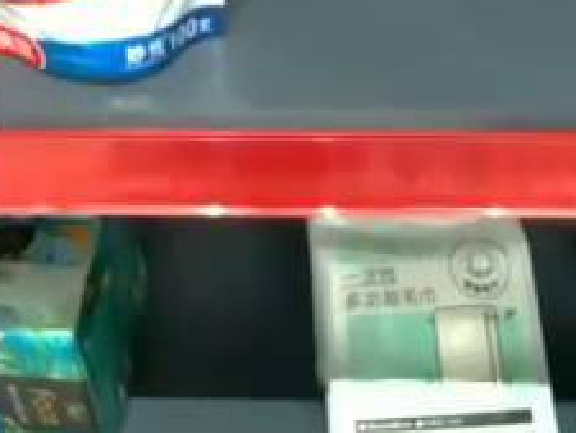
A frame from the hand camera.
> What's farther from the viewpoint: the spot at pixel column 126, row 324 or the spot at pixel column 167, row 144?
The spot at pixel column 126, row 324
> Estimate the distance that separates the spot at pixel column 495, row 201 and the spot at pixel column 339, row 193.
About 2.8 inches
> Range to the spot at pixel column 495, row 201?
About 15.2 inches
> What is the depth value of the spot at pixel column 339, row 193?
About 15.0 inches
